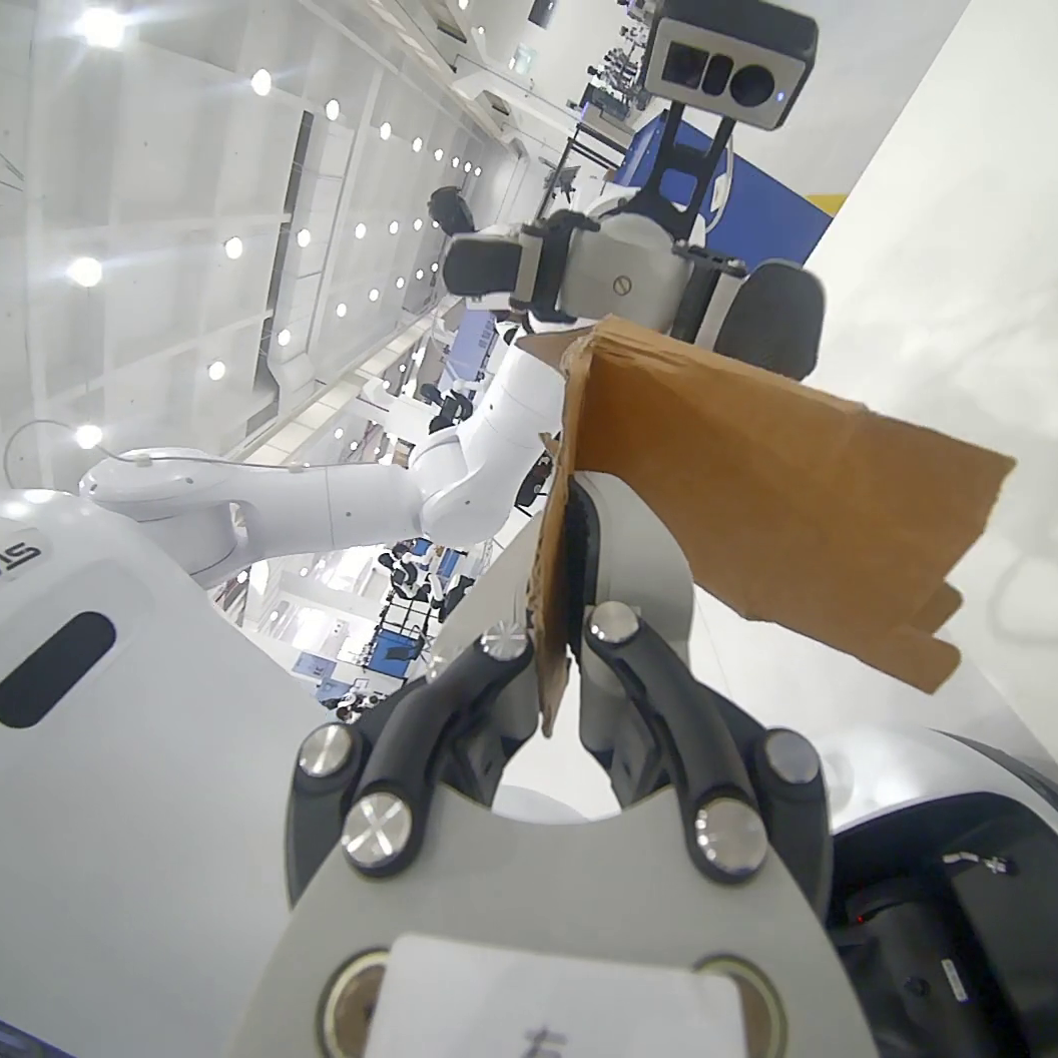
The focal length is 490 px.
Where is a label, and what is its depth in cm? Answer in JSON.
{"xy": [447, 1001], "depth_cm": 4.5}
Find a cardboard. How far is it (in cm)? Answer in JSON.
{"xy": [799, 512], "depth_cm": 12.9}
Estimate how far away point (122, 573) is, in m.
0.267
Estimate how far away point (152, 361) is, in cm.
441.7
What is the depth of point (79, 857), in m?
0.189
